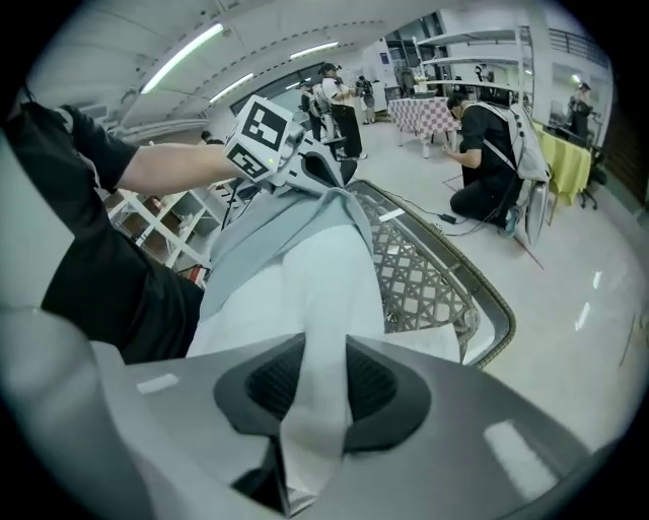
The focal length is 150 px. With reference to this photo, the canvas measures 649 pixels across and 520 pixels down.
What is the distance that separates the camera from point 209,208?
2.219 meters

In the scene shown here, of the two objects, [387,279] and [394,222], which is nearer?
[387,279]

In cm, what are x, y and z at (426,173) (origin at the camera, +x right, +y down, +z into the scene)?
(120.7, -102.8, 145.8)

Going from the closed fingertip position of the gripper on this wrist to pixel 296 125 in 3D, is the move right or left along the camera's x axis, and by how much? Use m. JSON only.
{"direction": "left", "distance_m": 0.030}

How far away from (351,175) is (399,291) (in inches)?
43.38

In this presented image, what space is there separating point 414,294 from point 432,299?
0.034 meters

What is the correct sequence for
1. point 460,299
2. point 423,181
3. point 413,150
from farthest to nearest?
point 413,150 > point 423,181 > point 460,299

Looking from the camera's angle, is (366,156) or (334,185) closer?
(334,185)

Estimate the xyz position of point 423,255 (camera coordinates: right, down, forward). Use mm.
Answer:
(208, -10, 287)

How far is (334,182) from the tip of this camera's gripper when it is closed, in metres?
0.235

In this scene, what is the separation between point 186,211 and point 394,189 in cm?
313.1

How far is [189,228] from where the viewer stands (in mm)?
1741

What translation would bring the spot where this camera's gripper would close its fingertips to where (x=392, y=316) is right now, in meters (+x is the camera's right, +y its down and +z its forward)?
(0.130, 0.046, 0.143)

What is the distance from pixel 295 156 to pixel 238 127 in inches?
3.74

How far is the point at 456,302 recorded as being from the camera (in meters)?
0.211

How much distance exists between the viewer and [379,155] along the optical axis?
2.123 metres

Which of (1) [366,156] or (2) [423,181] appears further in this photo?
(1) [366,156]

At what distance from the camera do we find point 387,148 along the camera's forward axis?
7.212 feet

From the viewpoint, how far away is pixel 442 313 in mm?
213

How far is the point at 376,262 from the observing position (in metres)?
0.326

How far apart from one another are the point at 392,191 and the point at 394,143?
5.530 feet

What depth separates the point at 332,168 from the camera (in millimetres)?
232

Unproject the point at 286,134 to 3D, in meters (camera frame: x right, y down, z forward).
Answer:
(-0.048, -0.162, 0.161)

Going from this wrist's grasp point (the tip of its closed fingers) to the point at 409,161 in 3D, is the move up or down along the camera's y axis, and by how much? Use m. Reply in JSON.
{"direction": "up", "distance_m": 1.404}

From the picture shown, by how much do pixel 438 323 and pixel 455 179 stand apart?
1.882 m

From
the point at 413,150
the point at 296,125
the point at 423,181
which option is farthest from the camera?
the point at 413,150

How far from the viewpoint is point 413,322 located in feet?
0.747
